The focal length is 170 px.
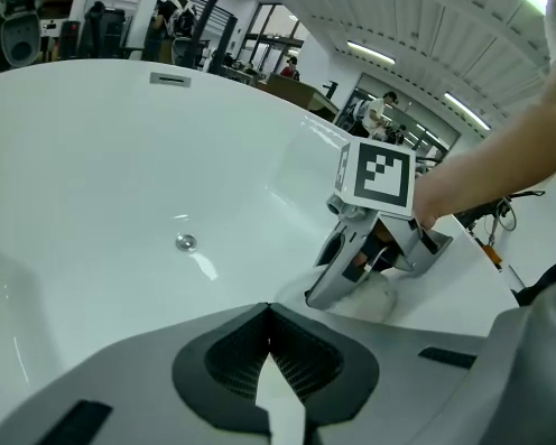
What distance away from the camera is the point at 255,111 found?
22.35 inches

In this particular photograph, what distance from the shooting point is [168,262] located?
40.8 cm

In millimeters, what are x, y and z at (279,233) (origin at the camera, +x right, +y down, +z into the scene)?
(7, 47, 704)

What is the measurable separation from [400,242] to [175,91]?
1.765 ft

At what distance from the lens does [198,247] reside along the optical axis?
49.2cm

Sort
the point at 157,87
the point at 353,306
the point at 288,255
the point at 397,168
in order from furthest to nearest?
the point at 288,255
the point at 157,87
the point at 353,306
the point at 397,168

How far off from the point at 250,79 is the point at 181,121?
3237 millimetres

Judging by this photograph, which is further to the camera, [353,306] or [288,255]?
[288,255]

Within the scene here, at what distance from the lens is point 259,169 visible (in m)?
0.784

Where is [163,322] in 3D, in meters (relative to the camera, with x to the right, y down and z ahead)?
(-0.257, 0.229, 0.301)

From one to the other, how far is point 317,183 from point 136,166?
28.96 inches

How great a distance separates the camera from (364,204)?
146 millimetres

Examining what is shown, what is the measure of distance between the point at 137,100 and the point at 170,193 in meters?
0.278

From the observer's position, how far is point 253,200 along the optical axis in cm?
78.7

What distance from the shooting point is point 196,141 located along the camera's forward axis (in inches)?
17.64

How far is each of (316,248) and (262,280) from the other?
0.317 metres

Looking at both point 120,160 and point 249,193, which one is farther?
point 249,193

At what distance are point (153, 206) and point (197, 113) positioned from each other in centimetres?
30.4

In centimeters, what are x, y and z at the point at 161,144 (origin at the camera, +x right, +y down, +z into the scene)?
(-30.3, -20.9, 36.4)

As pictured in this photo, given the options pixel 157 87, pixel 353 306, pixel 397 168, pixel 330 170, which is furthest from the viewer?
pixel 330 170

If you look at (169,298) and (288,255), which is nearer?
(169,298)

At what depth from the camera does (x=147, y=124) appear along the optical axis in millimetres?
306

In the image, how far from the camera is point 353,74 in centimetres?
372.2
